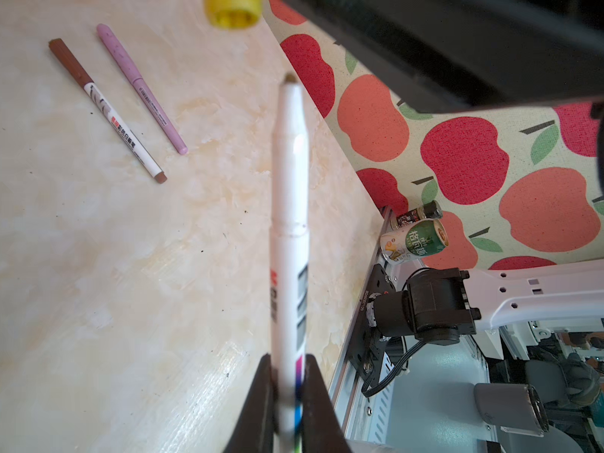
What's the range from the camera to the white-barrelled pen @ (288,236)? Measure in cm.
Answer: about 6.0 cm
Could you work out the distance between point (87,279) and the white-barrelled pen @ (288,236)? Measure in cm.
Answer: about 20.2 cm
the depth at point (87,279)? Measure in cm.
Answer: about 18.1 cm
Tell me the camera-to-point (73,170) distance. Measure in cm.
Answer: about 19.3 cm
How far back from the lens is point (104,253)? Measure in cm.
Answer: about 19.3 cm
